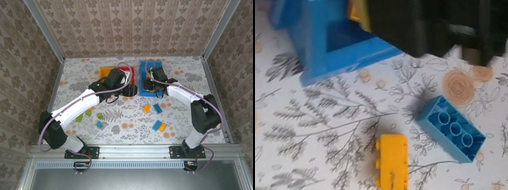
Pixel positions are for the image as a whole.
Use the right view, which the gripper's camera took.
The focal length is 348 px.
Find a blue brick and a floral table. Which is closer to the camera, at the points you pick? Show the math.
Blue brick: at (450, 128), depth ≈ 32.9 cm
Floral table: at (270, 135), depth ≈ 28.4 cm
Comparison: 28.4 < 32.9
Closer to the camera: floral table
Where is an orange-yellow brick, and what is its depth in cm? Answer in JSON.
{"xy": [392, 161], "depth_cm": 28.7}
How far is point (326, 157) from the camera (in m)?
0.298
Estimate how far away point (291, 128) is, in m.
0.293
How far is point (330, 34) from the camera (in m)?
0.323
